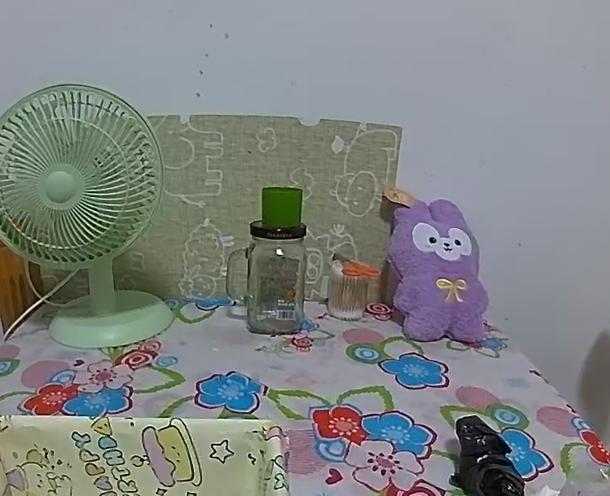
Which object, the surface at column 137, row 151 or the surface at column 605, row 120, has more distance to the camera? The surface at column 605, row 120
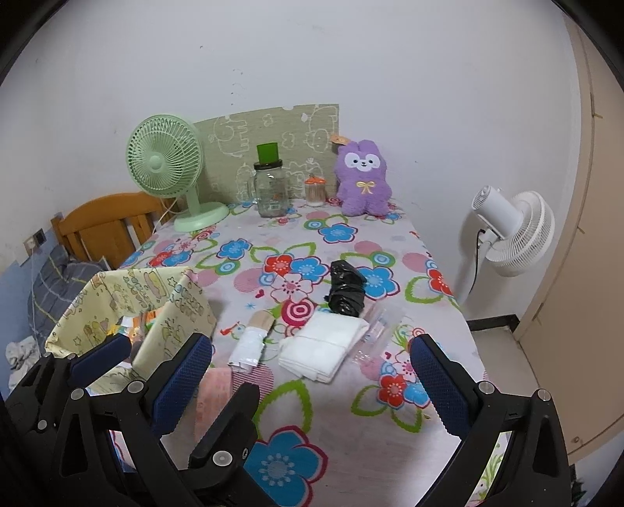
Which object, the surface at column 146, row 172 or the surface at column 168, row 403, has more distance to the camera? The surface at column 146, row 172
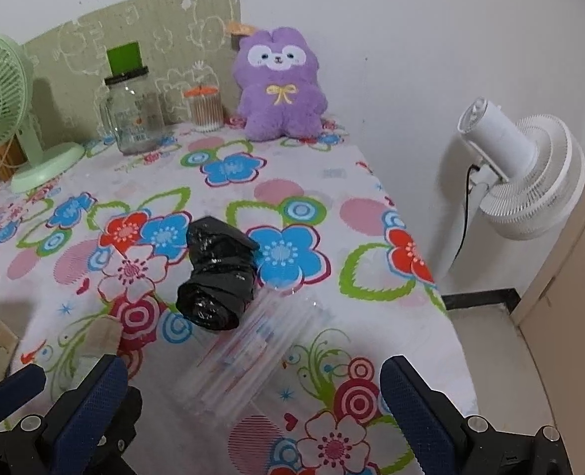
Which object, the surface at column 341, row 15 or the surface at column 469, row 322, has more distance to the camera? The surface at column 469, row 322
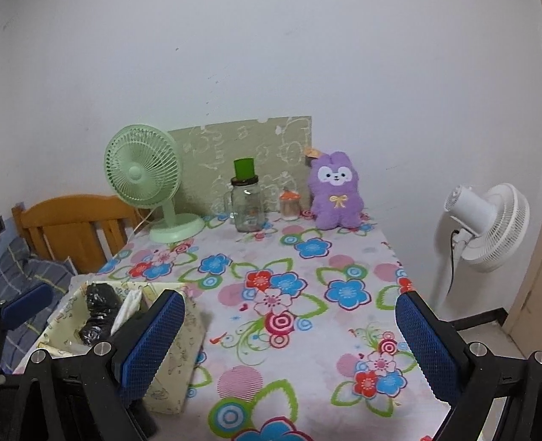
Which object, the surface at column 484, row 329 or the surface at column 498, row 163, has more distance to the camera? The surface at column 484, row 329
